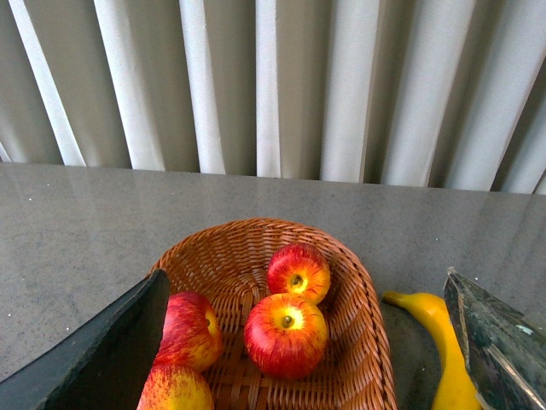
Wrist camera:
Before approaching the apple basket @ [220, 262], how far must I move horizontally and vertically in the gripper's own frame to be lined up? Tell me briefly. You'd move 7.3 cm left and 20.0 cm down.
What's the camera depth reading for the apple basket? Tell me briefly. 42.5 cm.
